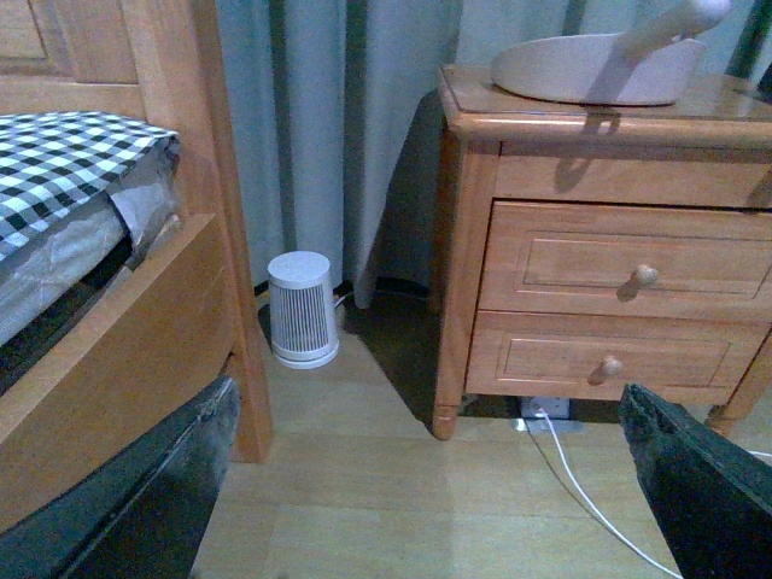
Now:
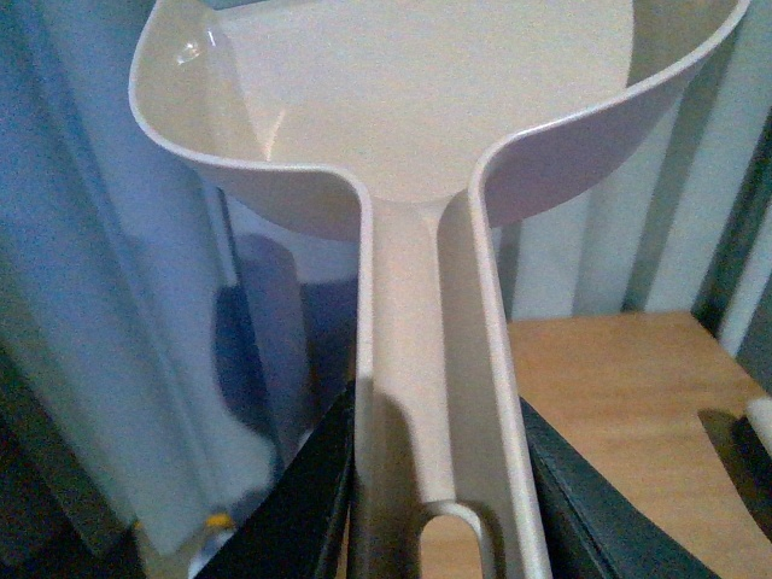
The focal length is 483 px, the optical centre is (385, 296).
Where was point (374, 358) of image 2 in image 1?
moved
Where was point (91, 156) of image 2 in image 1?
out of view
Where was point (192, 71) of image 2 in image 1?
out of view
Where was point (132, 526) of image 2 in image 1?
hidden
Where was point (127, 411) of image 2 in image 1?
hidden
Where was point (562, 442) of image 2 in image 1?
on the gripper
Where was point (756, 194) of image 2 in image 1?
out of view
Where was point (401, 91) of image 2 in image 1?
out of view
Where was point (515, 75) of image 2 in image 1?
out of view
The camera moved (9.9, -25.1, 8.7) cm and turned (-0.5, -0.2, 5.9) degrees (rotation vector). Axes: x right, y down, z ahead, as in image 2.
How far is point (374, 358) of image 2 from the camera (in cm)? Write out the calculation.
Match in image 1: it moved, so can't triangulate
Depth ~ 8.6 cm
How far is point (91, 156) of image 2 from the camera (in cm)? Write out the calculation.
Match in image 1: out of view, so can't triangulate
Depth ~ 53.9 cm
